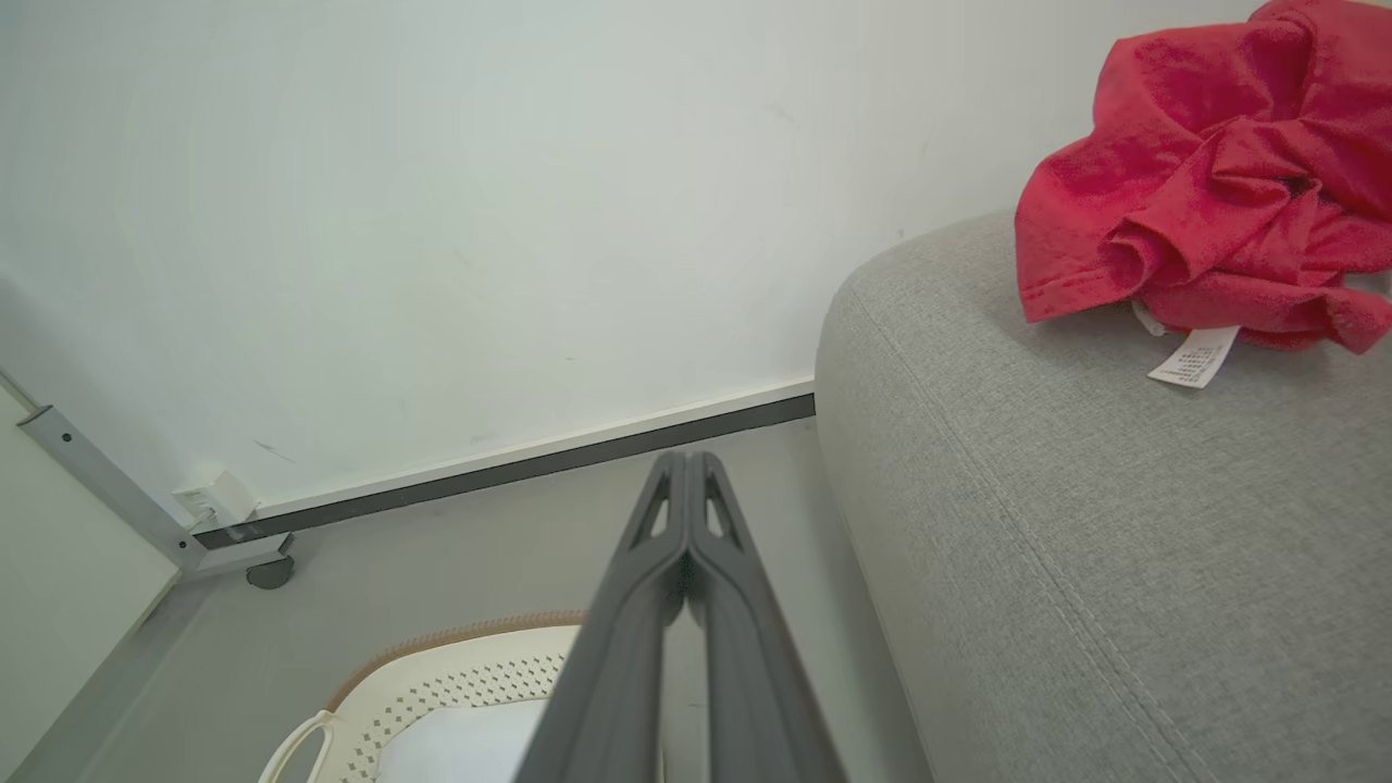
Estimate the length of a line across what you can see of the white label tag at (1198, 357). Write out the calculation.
True size ≈ 3.3 cm
Endpoints: (1172, 384), (1229, 327)
Apparent size = √((1229 − 1172)² + (384 − 327)²) = 81 px
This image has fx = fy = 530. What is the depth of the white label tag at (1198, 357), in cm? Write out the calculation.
Depth = focal length × true size / apparent size = 530 × 3.3 / 81 = 21.6 cm
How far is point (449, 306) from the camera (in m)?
0.73
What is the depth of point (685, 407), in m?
0.83
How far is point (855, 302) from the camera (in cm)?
43.0
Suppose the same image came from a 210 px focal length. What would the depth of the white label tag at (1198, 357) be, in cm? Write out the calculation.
Depth = focal length × true size / apparent size = 210 × 3.3 / 81 = 8.6 cm
